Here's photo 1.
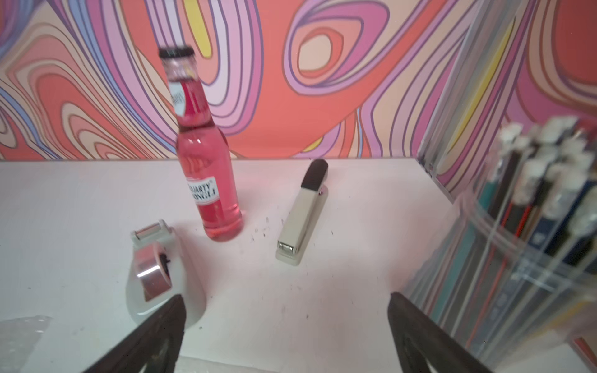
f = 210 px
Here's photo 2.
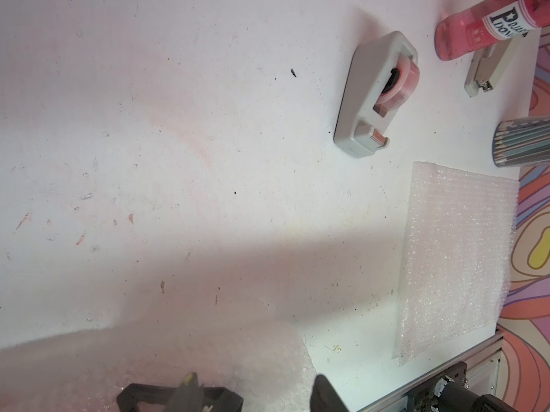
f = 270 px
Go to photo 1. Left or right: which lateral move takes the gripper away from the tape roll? right
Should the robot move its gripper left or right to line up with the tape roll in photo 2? right
